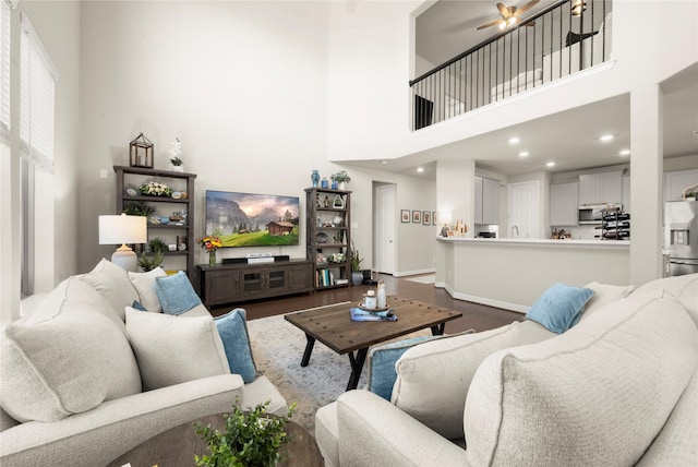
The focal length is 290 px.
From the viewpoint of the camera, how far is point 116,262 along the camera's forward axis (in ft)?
10.5

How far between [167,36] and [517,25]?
16.7 ft

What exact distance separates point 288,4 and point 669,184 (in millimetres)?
7669

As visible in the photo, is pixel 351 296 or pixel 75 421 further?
pixel 351 296

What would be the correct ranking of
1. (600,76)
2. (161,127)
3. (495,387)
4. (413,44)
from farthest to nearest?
1. (413,44)
2. (161,127)
3. (600,76)
4. (495,387)

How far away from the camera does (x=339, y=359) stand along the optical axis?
103 inches

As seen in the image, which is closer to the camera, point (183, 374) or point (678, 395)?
point (678, 395)

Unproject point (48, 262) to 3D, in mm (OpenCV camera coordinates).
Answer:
(-2591, 249, 2535)

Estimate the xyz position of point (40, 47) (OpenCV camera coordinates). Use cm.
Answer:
(-235, -142, 224)

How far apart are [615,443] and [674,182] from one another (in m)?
7.20

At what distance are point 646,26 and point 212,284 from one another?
19.1 feet

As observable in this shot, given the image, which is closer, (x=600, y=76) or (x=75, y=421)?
(x=75, y=421)

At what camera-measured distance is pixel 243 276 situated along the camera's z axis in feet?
15.3

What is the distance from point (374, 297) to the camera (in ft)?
8.45

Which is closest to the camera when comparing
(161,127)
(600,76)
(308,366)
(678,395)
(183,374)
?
(678,395)

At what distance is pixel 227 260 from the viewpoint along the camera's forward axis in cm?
470

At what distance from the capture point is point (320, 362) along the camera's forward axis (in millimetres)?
2545

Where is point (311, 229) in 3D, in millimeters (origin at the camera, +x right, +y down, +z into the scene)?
(-730, -74, 5703)

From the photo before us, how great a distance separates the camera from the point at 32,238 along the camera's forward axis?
2455 millimetres

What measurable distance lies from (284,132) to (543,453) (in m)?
5.84

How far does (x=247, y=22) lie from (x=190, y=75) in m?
1.48

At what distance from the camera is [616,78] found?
9.90ft

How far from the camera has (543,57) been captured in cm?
433
